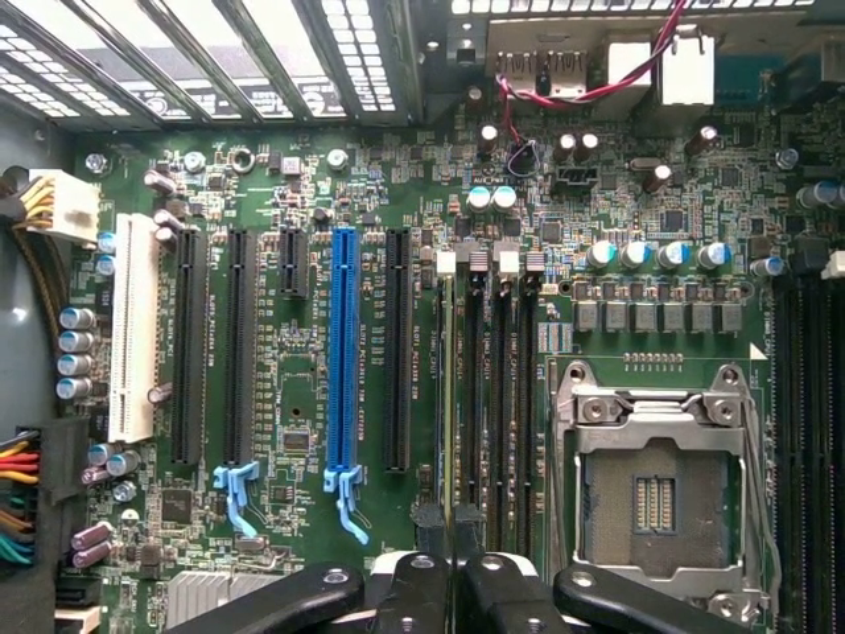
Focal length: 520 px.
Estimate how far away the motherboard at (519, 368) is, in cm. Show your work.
Real size ≈ 27.1 cm
Opposite edges: (81, 370), (782, 367)
Size in the image = √((782 - 81)² + (370 - 367)²) = 701 px
Depth = focal length × real size / size in the image = 520 × 27.1 / 701 = 20.1 cm
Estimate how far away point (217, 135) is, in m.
0.21
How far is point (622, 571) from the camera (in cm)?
18.7
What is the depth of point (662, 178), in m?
0.19
